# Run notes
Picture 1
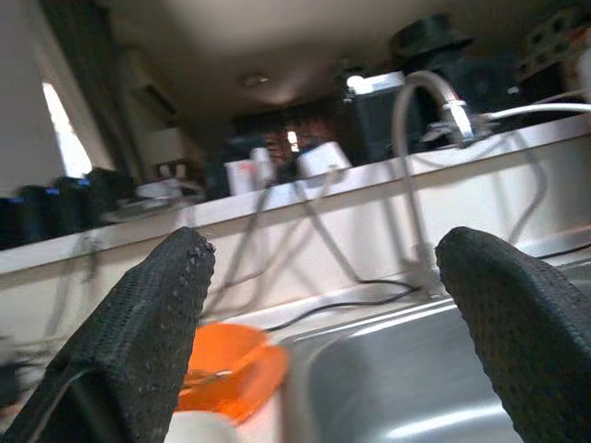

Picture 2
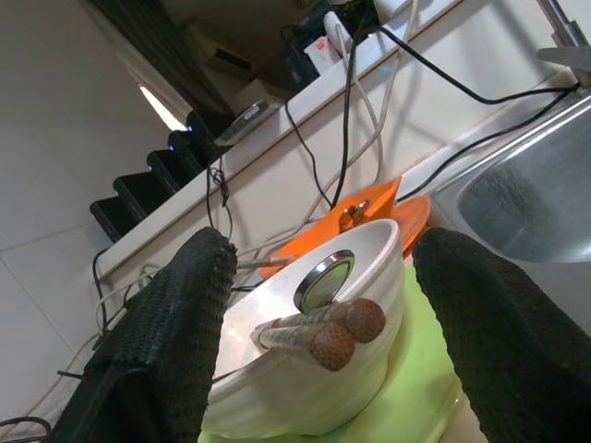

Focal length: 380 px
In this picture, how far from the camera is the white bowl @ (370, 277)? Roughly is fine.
6 inches.
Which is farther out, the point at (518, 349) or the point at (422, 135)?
The point at (422, 135).
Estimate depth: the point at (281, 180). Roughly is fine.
26 inches.
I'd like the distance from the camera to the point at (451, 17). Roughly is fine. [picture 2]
21 inches.
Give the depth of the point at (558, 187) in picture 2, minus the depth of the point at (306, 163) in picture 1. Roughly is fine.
-5 inches.
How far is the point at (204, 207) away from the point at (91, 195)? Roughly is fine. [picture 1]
9 inches.
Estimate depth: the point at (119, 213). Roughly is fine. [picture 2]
32 inches.
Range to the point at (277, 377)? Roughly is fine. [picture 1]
17 inches.
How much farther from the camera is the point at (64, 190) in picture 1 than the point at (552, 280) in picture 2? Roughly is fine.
19 inches.
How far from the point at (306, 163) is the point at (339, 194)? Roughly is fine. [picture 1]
3 inches.
